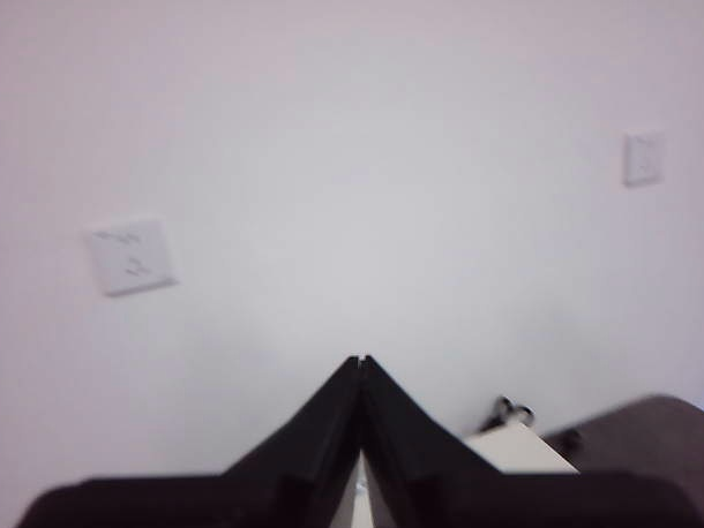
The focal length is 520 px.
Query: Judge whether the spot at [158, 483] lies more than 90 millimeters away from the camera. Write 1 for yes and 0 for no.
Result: 0
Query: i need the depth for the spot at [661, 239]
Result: 1044 millimeters
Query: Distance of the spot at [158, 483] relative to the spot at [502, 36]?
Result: 881 millimeters
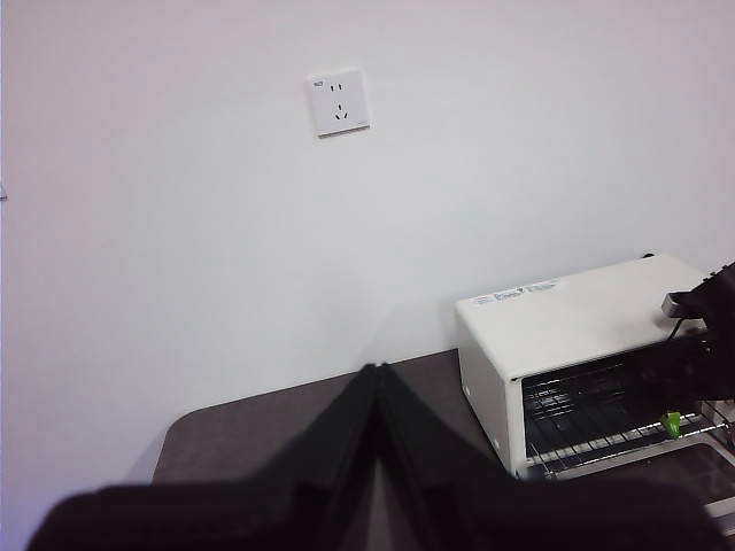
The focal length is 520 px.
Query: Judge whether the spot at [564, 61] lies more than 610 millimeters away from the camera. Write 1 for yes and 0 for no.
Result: 1
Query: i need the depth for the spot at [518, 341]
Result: 693 millimeters
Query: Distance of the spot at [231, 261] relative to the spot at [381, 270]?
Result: 269 millimeters
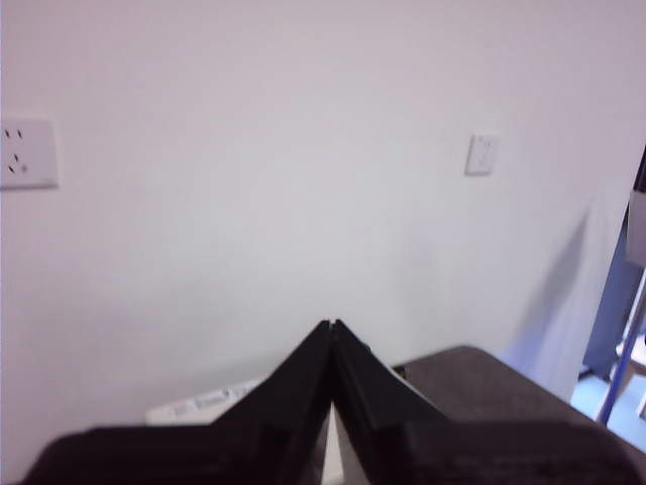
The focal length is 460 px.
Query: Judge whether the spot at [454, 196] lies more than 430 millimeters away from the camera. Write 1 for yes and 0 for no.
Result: 1
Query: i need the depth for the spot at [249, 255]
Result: 809 millimeters
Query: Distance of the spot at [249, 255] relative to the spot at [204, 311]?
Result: 124 millimeters
